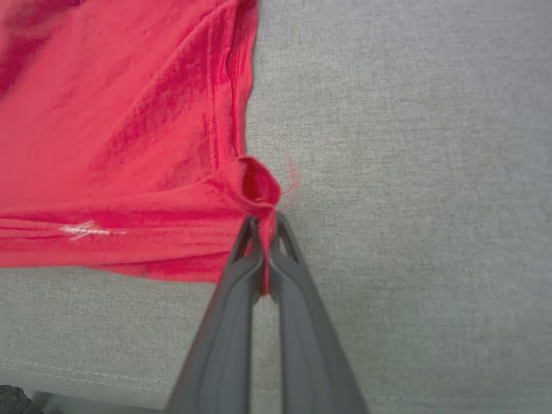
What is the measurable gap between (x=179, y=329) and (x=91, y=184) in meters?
0.109

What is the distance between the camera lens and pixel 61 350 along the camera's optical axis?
0.534 ft

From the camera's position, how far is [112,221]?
169mm

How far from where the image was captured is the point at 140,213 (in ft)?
0.544

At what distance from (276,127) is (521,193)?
0.143 meters

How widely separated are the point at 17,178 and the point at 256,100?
0.576ft

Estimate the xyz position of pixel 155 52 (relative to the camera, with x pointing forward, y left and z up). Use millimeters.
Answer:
(201, 89, 115)

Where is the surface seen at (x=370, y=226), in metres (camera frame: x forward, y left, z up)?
(0.157, -0.052, -0.010)

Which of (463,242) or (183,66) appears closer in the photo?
(463,242)

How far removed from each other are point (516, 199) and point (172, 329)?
0.668 ft

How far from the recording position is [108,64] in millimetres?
204

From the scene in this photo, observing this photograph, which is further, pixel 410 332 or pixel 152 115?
pixel 152 115

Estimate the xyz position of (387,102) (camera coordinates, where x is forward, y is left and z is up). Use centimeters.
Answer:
(17.6, -6.9, 6.5)

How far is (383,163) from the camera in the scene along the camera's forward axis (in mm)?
165

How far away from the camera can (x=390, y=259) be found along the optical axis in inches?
6.01

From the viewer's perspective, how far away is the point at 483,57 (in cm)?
18.2

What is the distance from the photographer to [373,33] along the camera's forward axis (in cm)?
19.4

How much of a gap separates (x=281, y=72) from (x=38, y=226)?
19.0cm

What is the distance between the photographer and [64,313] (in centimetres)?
16.5

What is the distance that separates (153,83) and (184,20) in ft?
0.203
